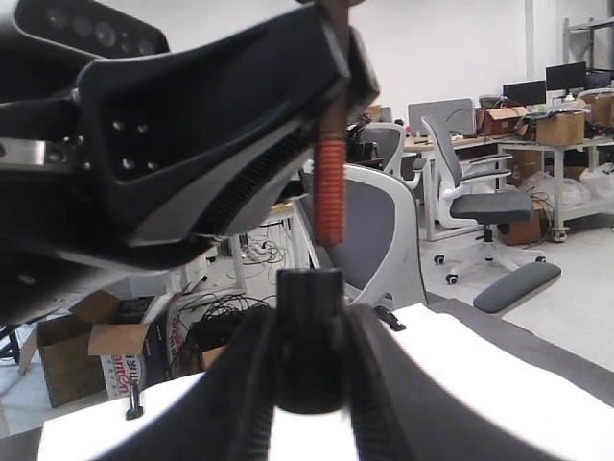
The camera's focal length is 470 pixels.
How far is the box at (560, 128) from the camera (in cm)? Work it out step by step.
Real span ≈ 20.8 cm
Edge pixels: (560, 113), (560, 146)
Span in the image = 146 − 113 = 33 px
Depth = focal length × real span / span in the image = 470 × 20.8 / 33 = 296.2 cm
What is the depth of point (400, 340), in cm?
71.9
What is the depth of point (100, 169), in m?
0.131
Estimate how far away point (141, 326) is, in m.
1.833
